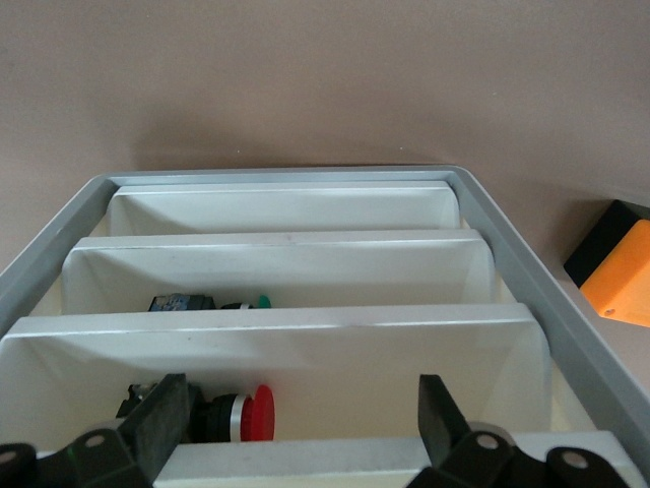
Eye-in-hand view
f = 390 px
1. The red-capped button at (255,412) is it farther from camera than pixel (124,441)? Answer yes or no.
Yes
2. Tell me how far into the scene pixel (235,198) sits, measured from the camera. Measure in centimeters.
Pixel (235,198) has a depth from the camera of 29.6 cm.
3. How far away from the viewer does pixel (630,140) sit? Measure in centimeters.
Looking through the camera, pixel (630,140) is about 29.5 cm away.
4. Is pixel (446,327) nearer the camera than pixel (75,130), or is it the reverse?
For pixel (446,327) versus pixel (75,130), closer to the camera is pixel (446,327).
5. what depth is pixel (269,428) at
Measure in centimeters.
Looking through the camera, pixel (269,428) is about 21.3 cm away.
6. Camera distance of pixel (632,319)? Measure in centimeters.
From the viewpoint of this photo, pixel (632,319) is 31.9 cm away.
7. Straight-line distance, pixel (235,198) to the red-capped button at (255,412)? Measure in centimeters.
The estimated distance from the red-capped button at (255,412) to pixel (235,198) is 15.7 cm.
